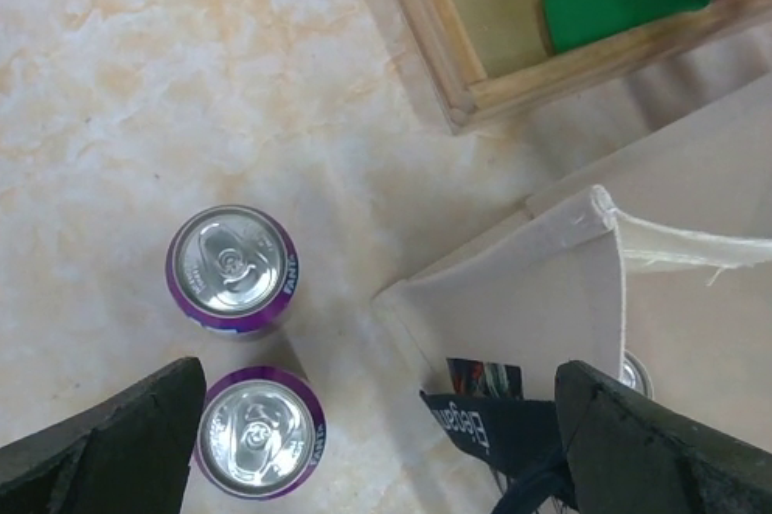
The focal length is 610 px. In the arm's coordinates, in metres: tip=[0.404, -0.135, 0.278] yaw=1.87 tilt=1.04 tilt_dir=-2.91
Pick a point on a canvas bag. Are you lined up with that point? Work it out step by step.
Canvas bag: at (763, 196)
Spot straight below the gripper: (338, 393)
Offset right in the picture ≈ 0.127 m
Offset up in the picture ≈ 0.060 m
Picture right, in the arm's axes = (cos(yaw), sin(yaw)) = (cos(1.87), sin(1.87)) = (-0.295, 0.956)
Picture up, in the arm's axes = (-sin(yaw), cos(yaw)) = (-0.956, -0.295)
Move = offset right × picture right + offset up × picture up = 0.127 × (-0.295, 0.956) + 0.060 × (-0.956, -0.295) = (-0.095, 0.104) m
Target = tip + move = (0.404, -0.135) + (-0.095, 0.104) = (0.309, -0.031) m
Length of the move = √((-0.095)² + 0.104²) = 0.141 m
Lined up (within 0.02 m)? 0.141 ≥ 0.02, so no
